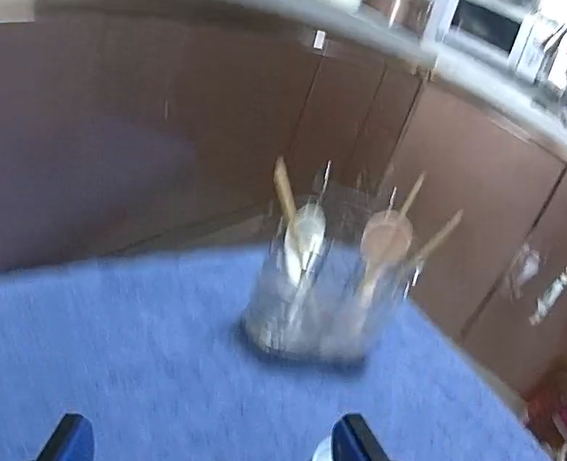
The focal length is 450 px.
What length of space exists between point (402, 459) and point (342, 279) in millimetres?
179

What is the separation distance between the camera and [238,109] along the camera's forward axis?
1.903 feet

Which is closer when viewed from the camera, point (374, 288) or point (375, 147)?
point (374, 288)

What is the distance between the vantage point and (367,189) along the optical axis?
4.056 ft

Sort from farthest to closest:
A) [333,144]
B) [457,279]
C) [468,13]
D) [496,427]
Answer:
[468,13]
[457,279]
[333,144]
[496,427]

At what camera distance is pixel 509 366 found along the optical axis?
3.868 ft

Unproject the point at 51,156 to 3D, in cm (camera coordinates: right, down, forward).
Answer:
(-21.3, -7.6, 37.5)

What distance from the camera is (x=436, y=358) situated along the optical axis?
0.52 metres

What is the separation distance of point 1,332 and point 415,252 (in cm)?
38.9

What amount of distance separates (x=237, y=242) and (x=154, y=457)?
510mm

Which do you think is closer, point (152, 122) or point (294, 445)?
point (294, 445)

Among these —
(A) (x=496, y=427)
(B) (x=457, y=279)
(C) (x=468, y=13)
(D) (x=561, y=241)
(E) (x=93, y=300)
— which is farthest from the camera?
(C) (x=468, y=13)

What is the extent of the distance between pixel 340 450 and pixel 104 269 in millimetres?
391

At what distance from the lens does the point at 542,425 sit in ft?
2.81

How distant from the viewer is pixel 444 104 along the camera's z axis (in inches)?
44.88

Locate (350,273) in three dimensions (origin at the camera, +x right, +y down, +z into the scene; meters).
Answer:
(0.064, 0.039, 0.416)

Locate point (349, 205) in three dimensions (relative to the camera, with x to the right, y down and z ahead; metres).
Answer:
(0.065, -0.026, 0.436)

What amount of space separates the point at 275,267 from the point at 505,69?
4.881 ft

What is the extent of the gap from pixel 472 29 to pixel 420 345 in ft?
4.71

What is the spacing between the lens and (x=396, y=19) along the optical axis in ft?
4.59

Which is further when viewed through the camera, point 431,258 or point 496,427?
point 431,258

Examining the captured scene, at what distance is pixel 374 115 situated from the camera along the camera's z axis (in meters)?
0.99

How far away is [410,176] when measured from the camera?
1.25 metres
